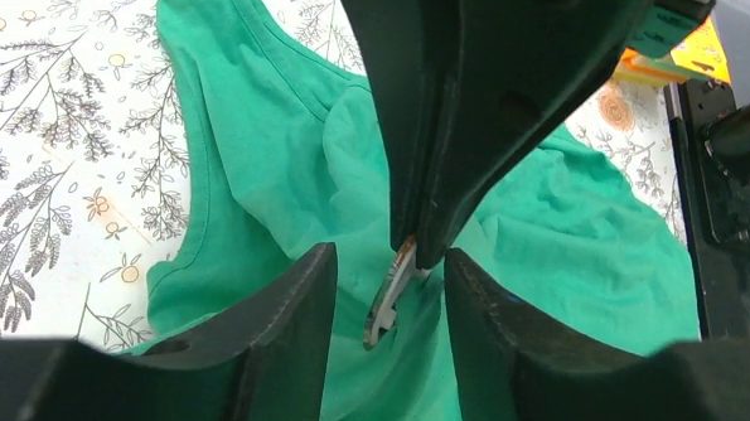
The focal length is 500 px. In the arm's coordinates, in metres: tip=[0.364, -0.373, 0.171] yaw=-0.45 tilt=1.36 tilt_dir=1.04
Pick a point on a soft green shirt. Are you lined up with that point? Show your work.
Soft green shirt: at (290, 163)
Where the gripper would land, going straight down: (389, 255)
Gap right in the picture ≈ -0.017 m
Gap up in the picture ≈ 0.105 m
Picture right, in the arm's axes = (cos(yaw), sin(yaw)) = (cos(-0.45), sin(-0.45)) = (0.900, -0.435)
Picture up, in the arm's axes = (-sin(yaw), cos(yaw)) = (0.435, 0.900)
Move = gap right * picture right + gap up * picture up = -0.017 * (0.900, -0.435) + 0.105 * (0.435, 0.900) = (0.030, 0.102) m
Goal = tip + move = (0.364, -0.373) + (0.030, 0.102) = (0.394, -0.271) m
Length of the move = sqrt(0.030^2 + 0.102^2) = 0.106 m
Lined up (within 0.02 m)? 0.106 >= 0.02, so no
